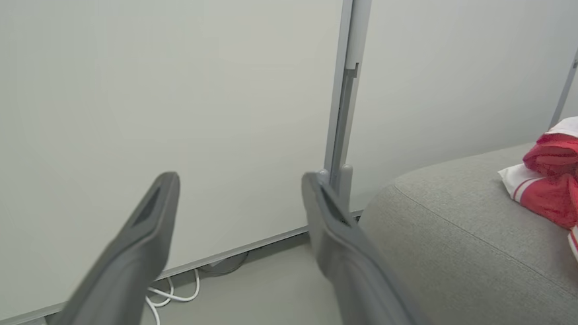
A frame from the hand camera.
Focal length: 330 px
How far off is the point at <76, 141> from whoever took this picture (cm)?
It's about 50.2 cm away.

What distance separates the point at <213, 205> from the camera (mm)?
That's 700 mm.

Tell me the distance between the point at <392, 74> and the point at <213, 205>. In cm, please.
The distance is about 54.8 cm.

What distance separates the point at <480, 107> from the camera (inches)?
Estimated at 43.9 in.

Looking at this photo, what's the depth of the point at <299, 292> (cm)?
78.2 cm, roughly.

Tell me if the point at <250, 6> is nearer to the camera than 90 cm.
Yes.

